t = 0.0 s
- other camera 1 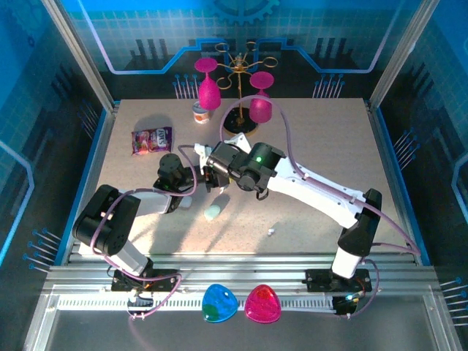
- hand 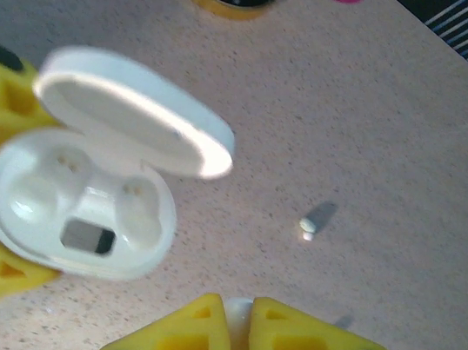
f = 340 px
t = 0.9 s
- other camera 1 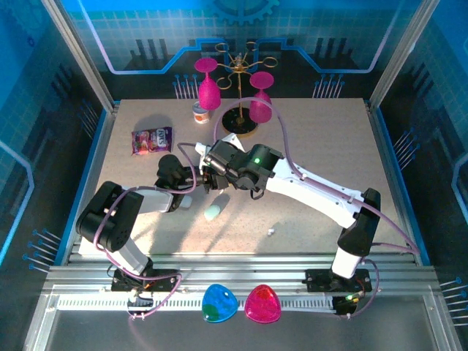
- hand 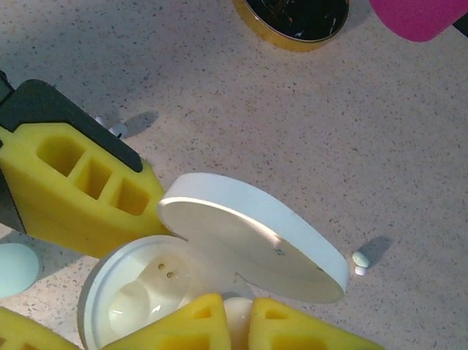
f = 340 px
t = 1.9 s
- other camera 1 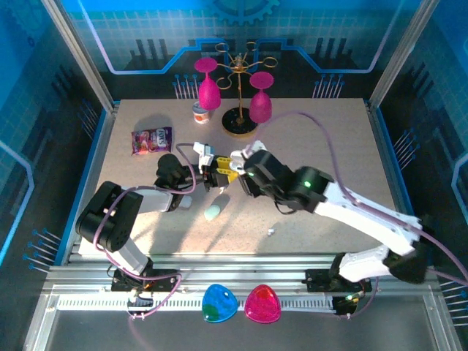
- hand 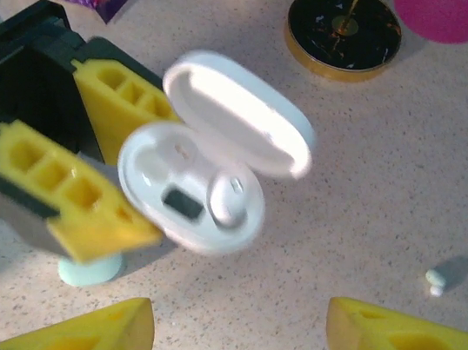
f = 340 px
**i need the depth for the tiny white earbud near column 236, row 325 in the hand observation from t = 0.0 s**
roughly 81 mm

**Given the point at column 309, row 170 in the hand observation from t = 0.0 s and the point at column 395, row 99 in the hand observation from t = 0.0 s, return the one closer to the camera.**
the point at column 309, row 170 in the hand observation from t = 0.0 s

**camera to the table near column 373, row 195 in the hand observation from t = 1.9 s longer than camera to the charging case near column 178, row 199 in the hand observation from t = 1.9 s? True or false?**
true

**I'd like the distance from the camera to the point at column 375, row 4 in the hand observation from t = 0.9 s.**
roughly 270 mm

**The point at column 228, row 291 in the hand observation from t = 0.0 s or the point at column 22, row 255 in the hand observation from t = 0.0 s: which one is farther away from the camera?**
the point at column 228, row 291 in the hand observation from t = 0.0 s

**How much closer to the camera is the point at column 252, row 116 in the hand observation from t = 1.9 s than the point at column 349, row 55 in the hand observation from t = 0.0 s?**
364 mm

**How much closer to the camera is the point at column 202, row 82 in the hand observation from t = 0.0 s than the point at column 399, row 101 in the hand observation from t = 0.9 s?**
81 mm

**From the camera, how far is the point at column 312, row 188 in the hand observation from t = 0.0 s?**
roughly 413 mm

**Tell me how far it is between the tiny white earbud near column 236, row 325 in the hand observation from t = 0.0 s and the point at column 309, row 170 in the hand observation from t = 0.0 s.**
roughly 350 mm

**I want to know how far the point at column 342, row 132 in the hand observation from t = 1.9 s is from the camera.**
roughly 418 mm

